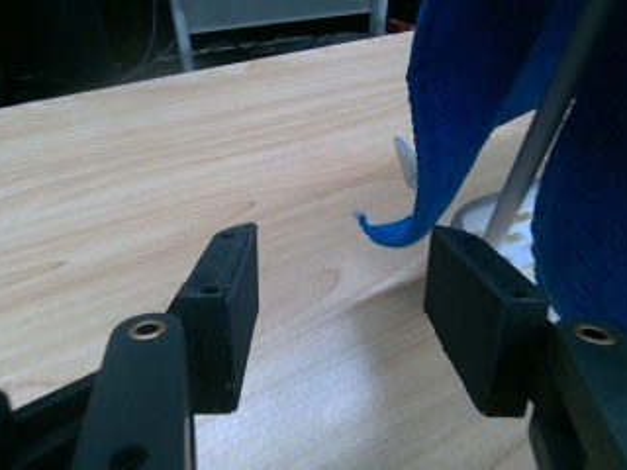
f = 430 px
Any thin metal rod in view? yes
